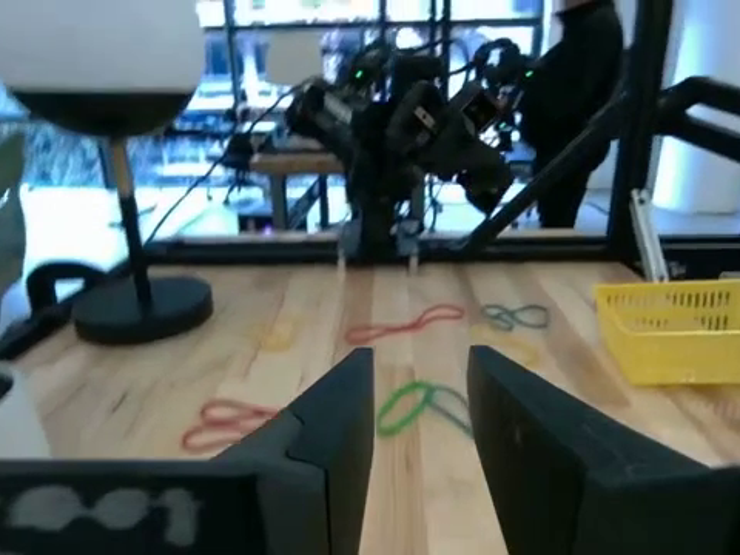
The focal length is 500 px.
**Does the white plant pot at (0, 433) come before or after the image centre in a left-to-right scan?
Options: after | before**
before

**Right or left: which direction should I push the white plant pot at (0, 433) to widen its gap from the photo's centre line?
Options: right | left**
left

